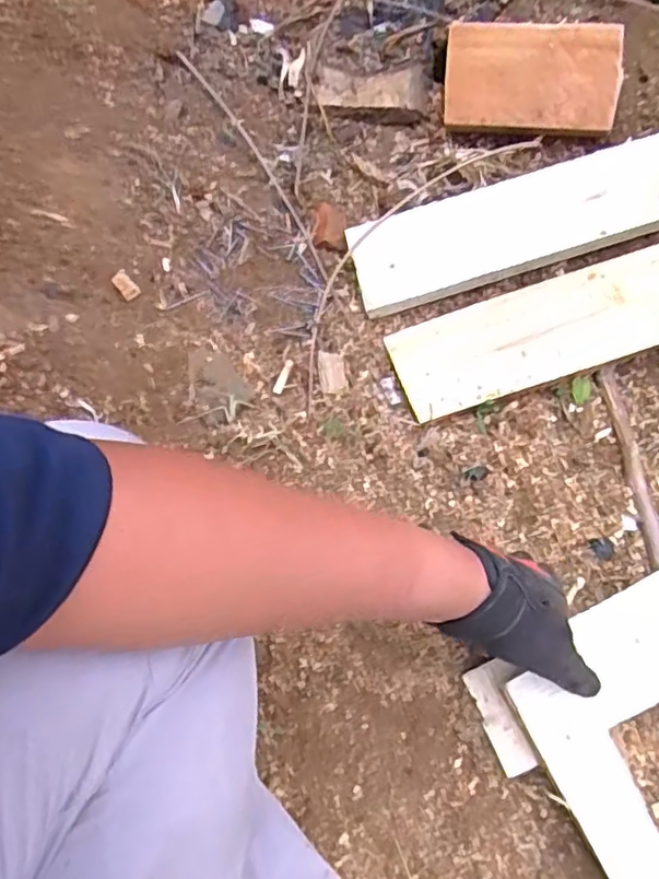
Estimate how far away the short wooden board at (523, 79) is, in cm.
64.9
